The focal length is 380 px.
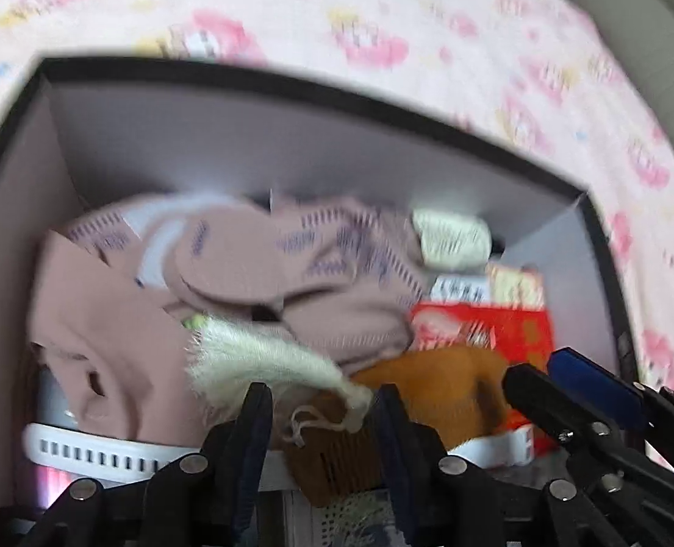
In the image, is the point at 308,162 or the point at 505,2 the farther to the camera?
the point at 505,2

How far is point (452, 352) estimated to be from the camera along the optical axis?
16.5cm

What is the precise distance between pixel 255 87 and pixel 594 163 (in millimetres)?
439

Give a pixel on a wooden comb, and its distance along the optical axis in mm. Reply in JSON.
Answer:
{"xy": [419, 395], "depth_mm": 152}

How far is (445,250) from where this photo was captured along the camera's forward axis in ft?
0.66

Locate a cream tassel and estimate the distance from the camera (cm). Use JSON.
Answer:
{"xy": [260, 359], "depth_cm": 13.2}

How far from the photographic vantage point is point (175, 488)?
63 mm

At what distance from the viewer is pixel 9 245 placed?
96mm

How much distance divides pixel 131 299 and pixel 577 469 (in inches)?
6.47

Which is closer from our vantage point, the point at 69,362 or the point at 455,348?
the point at 69,362

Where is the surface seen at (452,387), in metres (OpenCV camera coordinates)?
(0.053, 0.050, 0.158)

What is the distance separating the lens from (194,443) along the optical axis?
11.9cm

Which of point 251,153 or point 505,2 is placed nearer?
point 251,153

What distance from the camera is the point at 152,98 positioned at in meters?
0.12

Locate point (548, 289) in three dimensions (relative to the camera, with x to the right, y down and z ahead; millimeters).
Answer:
(143, 9, 225)

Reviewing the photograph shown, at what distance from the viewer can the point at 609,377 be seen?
0.13 meters

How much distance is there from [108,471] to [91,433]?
1.5 centimetres

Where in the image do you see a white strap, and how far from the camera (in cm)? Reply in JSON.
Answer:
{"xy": [102, 450], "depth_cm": 10.3}

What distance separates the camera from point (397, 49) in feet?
1.07

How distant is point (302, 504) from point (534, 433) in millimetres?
137
